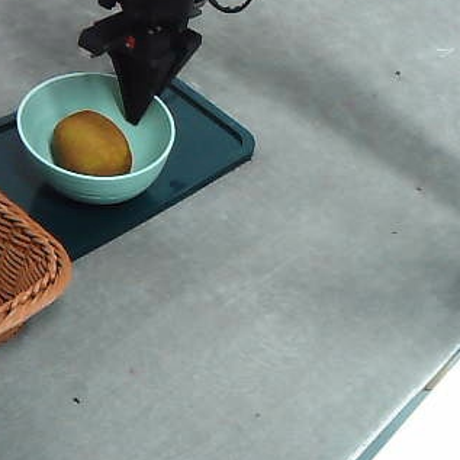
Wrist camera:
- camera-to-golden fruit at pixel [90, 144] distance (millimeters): 514
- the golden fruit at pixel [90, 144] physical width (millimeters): 61
